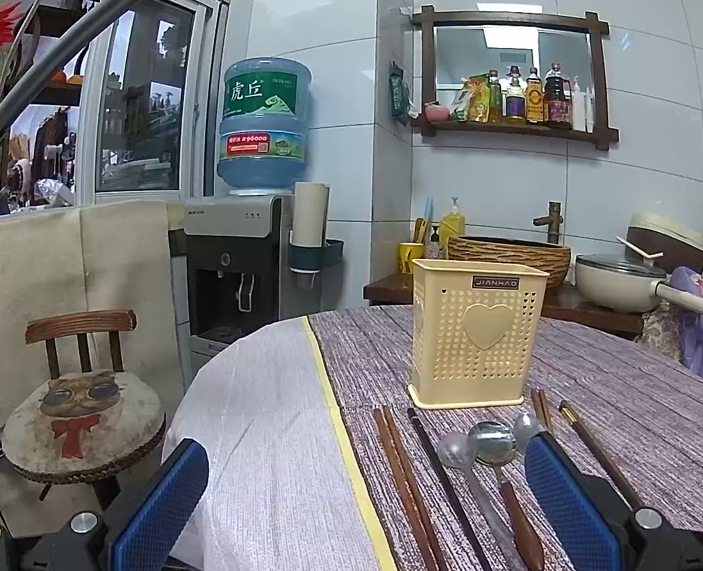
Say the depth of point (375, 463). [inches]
12.2 inches.

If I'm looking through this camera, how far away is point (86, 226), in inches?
31.2 inches.

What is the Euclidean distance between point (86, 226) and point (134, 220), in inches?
6.0 inches.

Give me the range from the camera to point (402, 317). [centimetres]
76.4 centimetres.

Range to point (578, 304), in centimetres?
94.7 centimetres.

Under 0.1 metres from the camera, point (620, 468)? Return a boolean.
False

